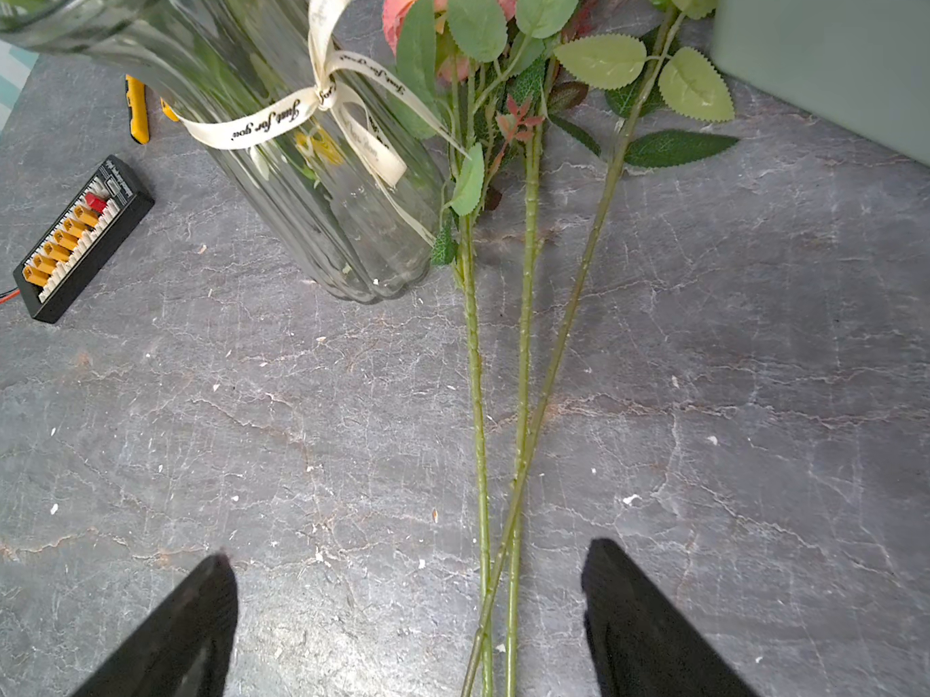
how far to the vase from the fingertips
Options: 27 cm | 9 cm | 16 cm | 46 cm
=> 16 cm
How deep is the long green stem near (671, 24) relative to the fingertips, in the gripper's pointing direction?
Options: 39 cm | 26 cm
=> 26 cm
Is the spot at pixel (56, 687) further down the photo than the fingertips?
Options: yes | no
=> yes
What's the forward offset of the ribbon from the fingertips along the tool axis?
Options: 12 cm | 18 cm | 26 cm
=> 12 cm
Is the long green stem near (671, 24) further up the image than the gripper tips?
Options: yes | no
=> yes
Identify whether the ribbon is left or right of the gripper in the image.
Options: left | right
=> left
